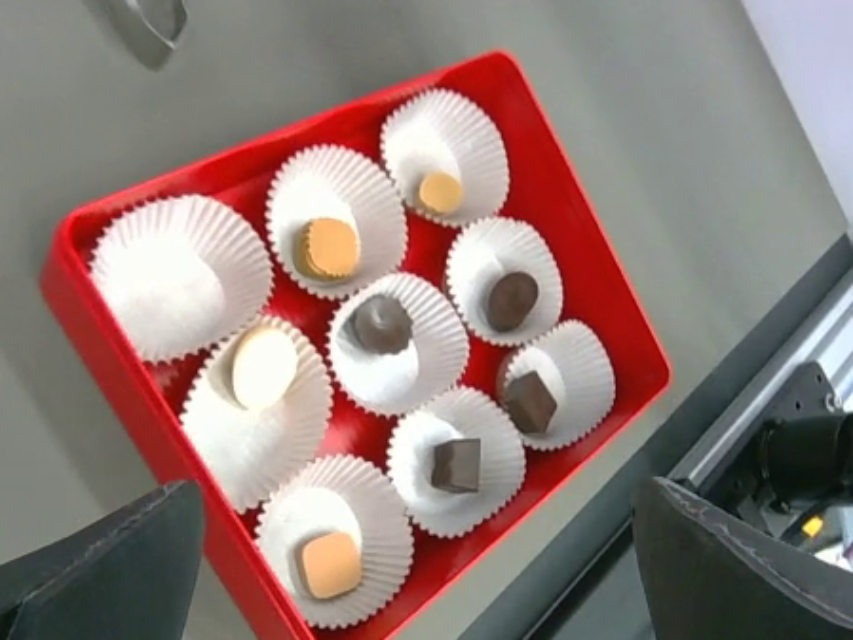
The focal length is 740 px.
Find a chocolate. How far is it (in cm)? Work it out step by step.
Location: (379, 320)
Edges: (348, 324), (411, 324)
Apparent span = 411 - 348 = 63 px
Actual span ≈ 3.2 cm
Depth = focal length * actual span / apparent span = 740 * 3.2 / 63 = 37.6 cm
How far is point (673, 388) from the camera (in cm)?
49.9
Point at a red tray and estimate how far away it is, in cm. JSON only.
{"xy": [143, 420], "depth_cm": 28.7}
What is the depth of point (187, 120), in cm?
34.7
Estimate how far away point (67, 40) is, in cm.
32.3
